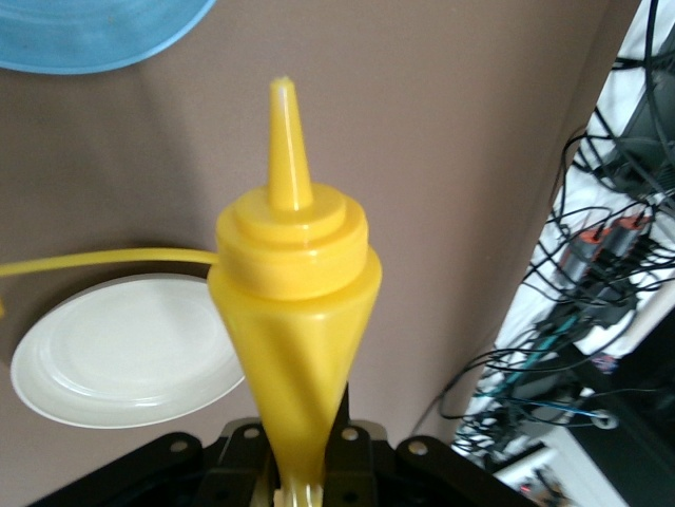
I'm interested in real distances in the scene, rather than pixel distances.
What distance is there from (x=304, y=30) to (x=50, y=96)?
0.493ft

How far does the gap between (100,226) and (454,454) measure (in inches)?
10.72

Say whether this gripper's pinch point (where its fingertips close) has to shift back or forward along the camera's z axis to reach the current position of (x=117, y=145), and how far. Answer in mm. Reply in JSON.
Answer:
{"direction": "forward", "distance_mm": 88}

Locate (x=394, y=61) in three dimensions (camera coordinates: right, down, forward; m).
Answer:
(0.040, -0.140, 0.294)

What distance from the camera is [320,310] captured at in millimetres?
87

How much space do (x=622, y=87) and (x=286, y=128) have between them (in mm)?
474

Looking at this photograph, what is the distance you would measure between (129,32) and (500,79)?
0.927ft

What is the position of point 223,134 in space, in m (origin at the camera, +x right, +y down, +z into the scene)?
(-0.080, -0.082, 0.277)

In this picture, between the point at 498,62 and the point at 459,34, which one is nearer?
the point at 459,34

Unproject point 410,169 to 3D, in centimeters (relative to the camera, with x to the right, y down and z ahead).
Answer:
(6.4, -7.8, 37.2)

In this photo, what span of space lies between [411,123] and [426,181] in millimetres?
70

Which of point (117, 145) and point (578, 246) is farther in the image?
point (578, 246)

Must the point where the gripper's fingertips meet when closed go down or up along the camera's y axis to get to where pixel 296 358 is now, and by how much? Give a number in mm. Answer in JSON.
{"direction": "up", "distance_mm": 36}

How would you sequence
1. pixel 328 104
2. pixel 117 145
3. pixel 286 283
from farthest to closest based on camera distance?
pixel 328 104 > pixel 117 145 > pixel 286 283

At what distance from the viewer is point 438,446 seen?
4.31 inches

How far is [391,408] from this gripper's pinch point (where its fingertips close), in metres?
0.640

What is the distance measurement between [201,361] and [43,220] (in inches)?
8.25

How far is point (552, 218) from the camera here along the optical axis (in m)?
0.528

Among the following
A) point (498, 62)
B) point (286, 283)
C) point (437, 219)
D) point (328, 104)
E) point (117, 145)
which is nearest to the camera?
point (286, 283)

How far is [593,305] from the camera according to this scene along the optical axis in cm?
67.2

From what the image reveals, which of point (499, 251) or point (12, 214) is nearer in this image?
point (12, 214)

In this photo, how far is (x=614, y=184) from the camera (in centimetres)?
51.1

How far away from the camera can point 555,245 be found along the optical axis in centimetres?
59.1

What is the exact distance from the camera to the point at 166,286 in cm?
32.1

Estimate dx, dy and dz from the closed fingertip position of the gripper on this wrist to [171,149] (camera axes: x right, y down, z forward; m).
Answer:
(-0.101, -0.130, 0.104)

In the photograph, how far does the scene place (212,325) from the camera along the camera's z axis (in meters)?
0.389

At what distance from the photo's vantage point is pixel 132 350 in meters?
0.366
